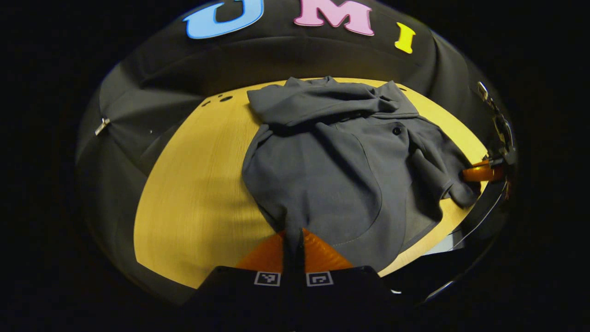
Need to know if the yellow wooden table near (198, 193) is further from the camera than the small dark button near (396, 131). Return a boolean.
false
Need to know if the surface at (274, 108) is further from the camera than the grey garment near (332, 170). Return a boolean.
true
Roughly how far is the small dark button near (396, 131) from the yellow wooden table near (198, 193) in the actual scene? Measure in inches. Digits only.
13.9
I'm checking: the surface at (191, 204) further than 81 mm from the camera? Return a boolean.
true
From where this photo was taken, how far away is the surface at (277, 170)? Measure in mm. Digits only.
192
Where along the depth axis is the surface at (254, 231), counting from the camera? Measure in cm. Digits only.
14.6
